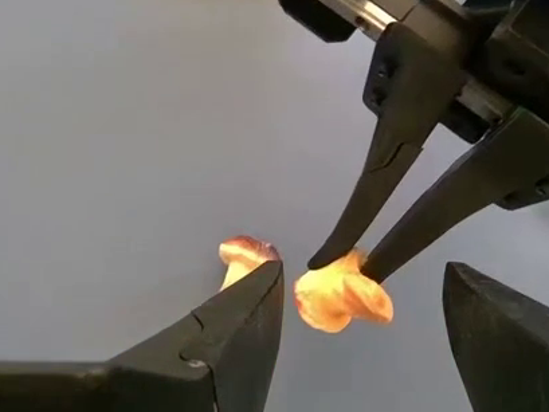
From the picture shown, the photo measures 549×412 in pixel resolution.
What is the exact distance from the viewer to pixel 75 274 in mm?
195

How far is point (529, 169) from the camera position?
0.12 metres

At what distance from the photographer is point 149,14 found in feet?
1.11

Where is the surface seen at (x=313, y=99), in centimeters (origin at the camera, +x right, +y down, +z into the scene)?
(2.9, -7.8, 31.8)

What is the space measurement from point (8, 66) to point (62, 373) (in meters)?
0.28

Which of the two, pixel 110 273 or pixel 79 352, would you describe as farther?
pixel 110 273

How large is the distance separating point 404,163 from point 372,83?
2.9 centimetres

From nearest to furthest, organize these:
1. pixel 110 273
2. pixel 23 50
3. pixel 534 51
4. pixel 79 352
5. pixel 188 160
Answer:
pixel 534 51 < pixel 79 352 < pixel 110 273 < pixel 188 160 < pixel 23 50

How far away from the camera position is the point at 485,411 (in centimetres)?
8.0

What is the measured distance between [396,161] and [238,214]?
120 mm

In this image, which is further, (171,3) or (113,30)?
(171,3)

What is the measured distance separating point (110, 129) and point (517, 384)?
23.9 centimetres

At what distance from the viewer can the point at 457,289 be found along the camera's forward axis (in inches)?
3.61

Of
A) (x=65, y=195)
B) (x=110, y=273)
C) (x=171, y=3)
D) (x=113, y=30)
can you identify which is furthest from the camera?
(x=171, y=3)

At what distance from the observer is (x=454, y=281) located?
9.4cm

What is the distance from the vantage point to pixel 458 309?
91 mm

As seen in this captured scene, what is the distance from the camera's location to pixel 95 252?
0.20 meters

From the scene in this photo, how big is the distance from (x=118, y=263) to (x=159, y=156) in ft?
0.23

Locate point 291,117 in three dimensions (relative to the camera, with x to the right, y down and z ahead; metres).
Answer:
(0.012, -0.061, 0.299)

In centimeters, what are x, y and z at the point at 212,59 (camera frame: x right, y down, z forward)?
(-4.4, -10.6, 32.0)

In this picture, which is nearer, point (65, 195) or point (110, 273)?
point (110, 273)

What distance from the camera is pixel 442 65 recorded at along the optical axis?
121 millimetres

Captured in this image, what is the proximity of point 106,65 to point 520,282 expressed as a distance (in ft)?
0.96
